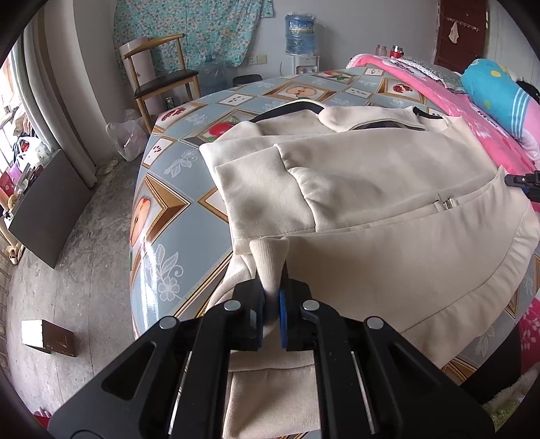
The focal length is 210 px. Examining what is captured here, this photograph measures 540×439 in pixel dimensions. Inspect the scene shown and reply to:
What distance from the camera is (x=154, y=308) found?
0.147 m

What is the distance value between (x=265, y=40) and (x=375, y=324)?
2024 mm

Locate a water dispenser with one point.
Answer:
(300, 37)

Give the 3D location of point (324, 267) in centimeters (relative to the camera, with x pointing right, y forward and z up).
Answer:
(3.6, 13.5, -3.5)

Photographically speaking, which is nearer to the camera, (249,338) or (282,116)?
(249,338)

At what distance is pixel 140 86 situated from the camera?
951 mm

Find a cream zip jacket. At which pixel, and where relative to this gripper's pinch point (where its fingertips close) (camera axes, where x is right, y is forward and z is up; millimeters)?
(371, 203), offset (95, 48, 46)

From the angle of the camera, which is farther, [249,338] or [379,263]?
[379,263]

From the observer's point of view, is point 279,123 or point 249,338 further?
point 279,123

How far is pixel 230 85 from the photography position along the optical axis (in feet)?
4.774

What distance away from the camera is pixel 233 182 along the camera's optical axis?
0.197 metres

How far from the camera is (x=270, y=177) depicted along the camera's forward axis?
19.2 cm

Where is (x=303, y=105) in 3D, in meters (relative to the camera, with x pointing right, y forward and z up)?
(0.048, 0.281, 0.166)

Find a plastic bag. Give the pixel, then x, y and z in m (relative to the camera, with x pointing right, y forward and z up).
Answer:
[128,138], at (-0.944, 1.069, 0.504)

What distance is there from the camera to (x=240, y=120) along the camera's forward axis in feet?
1.072

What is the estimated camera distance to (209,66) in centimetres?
125.0

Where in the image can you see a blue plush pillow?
(500,91)

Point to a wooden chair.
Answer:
(159, 74)

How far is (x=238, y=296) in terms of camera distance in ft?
0.288

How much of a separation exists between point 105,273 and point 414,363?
99.8cm

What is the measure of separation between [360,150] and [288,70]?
179.1 centimetres

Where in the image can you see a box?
[47, 338]

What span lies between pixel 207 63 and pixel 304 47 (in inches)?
31.68
